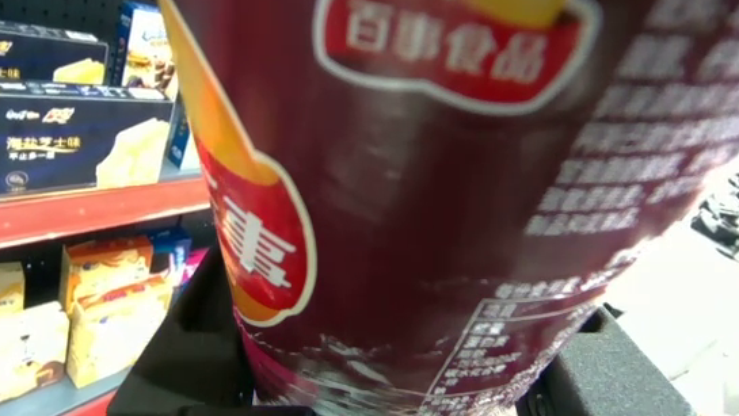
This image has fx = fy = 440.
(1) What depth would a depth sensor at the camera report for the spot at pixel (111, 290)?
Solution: approx. 63.2 centimeters
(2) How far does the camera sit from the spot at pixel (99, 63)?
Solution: approx. 50.7 centimeters
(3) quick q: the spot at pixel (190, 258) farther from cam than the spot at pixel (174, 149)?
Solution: yes
